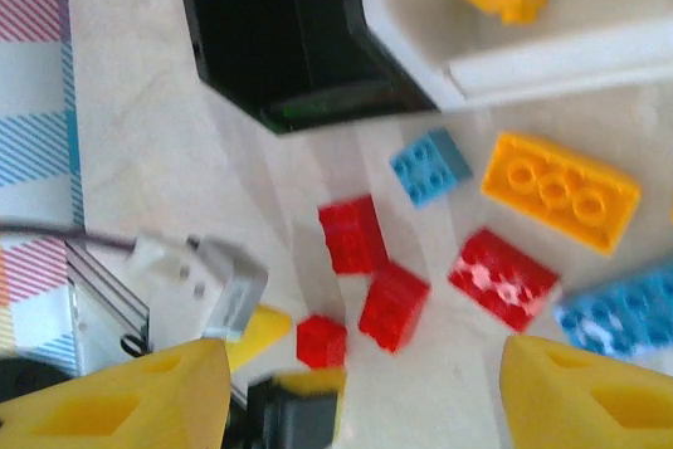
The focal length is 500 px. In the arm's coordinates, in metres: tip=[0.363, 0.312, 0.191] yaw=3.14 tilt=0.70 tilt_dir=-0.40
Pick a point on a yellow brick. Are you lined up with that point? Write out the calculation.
Yellow brick: pixel (571, 193)
Where the gripper would land, going straight down: (582, 195)
Offset right in the image ≈ -0.004 m
Offset up in the image ≈ 0.000 m
Image right, in the arm's axes = (cos(yaw), sin(yaw)) = (cos(3.14), sin(3.14)) = (-1.000, 0.002)
Image up, in the arm's axes = (-sin(yaw), cos(yaw)) = (-0.002, -1.000)
Move = offset right × image right + offset up × image up = -0.004 × (-1.000, 0.002) + 0.000 × (-0.002, -1.000) = (0.004, 0.000) m
New position = tip + move = (0.363, 0.312) + (0.004, 0.000) = (0.367, 0.312) m
Length of the move = √(0.004² + 0.000²) = 0.004 m
Lined up (within 0.02 m)? 0.004 < 0.02, so yes
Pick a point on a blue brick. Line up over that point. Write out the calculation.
Blue brick: pixel (661, 306)
Where the gripper would land, going straight down: (582, 195)
Offset right in the image ≈ 0.034 m
Offset up in the image ≈ -0.044 m
Image right, in the arm's axes = (cos(yaw), sin(yaw)) = (cos(3.14), sin(3.14)) = (-1.000, 0.002)
Image up, in the arm's axes = (-sin(yaw), cos(yaw)) = (-0.002, -1.000)
Move = offset right × image right + offset up × image up = 0.034 × (-1.000, 0.002) + (-0.044) × (-0.002, -1.000) = (-0.034, 0.044) m
New position = tip + move = (0.363, 0.312) + (-0.034, 0.044) = (0.329, 0.356) m
Length of the move = √((-0.034)² + 0.044²) = 0.056 m
Lined up before moving (within 0.02 m)? 0.056 ≥ 0.02, so no
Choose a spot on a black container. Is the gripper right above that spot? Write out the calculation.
Black container: pixel (283, 42)
Where the gripper would land, going straight down: (582, 195)
Offset right in the image ≈ -0.181 m
Offset up in the image ≈ 0.073 m
Image right, in the arm's axes = (cos(yaw), sin(yaw)) = (cos(3.14), sin(3.14)) = (-1.000, 0.002)
Image up, in the arm's axes = (-sin(yaw), cos(yaw)) = (-0.002, -1.000)
Move = offset right × image right + offset up × image up = -0.181 × (-1.000, 0.002) + 0.073 × (-0.002, -1.000) = (0.181, -0.073) m
New position = tip + move = (0.363, 0.312) + (0.181, -0.073) = (0.544, 0.239) m
Length of the move = √(0.181² + (-0.073)²) = 0.195 m
Lined up (within 0.02 m)? 0.195 ≥ 0.02, so no
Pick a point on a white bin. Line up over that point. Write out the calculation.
White bin: pixel (608, 30)
Where the gripper would land, going straight down: (582, 195)
Offset right in the image ≈ 0.010 m
Offset up in the image ≈ 0.067 m
Image right, in the arm's axes = (cos(yaw), sin(yaw)) = (cos(3.14), sin(3.14)) = (-1.000, 0.002)
Image up, in the arm's axes = (-sin(yaw), cos(yaw)) = (-0.002, -1.000)
Move = offset right × image right + offset up × image up = 0.010 × (-1.000, 0.002) + 0.067 × (-0.002, -1.000) = (-0.010, -0.067) m
New position = tip + move = (0.363, 0.312) + (-0.010, -0.067) = (0.353, 0.245) m
Length of the move = √((-0.010)² + (-0.067)²) = 0.068 m
Lined up before moving (within 0.02 m)? 0.068 ≥ 0.02, so no
